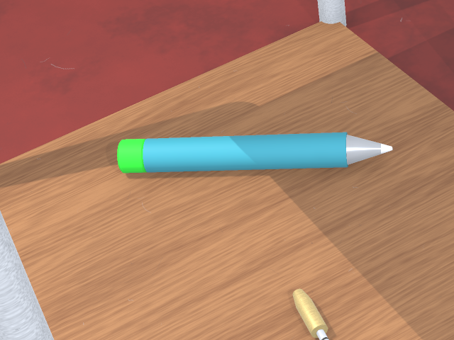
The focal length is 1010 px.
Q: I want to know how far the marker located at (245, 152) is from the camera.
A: About 51.1cm.
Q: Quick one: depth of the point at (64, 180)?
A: About 53.9cm.
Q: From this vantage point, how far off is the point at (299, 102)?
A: About 55.9cm.
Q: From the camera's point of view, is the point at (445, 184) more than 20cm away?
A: Yes.
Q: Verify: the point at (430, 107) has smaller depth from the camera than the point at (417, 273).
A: No.
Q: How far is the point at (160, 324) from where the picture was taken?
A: About 45.5cm.
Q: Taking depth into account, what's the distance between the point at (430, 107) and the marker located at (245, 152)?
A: About 10.7cm.
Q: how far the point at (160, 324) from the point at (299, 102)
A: About 16.5cm.
